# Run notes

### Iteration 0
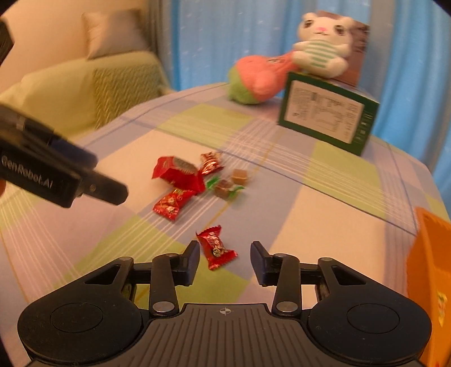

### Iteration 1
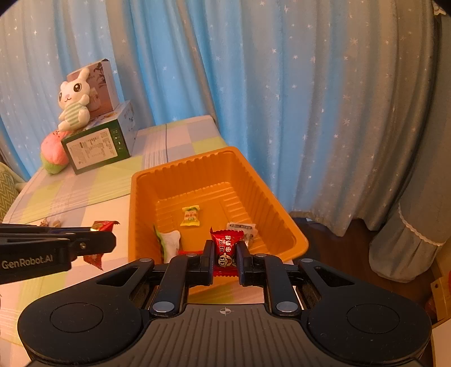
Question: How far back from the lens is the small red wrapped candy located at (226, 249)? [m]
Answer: 0.135 m

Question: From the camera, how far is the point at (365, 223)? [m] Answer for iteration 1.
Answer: 1.172 m

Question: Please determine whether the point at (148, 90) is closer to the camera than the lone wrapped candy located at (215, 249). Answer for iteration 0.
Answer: no

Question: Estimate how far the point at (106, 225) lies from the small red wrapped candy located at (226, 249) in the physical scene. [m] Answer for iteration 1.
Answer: 0.110 m

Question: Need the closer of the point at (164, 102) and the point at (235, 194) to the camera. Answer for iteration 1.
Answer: the point at (235, 194)

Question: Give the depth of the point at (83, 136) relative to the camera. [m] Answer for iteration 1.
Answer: 0.500 m

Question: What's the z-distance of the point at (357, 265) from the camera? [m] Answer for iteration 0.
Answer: 0.199 m

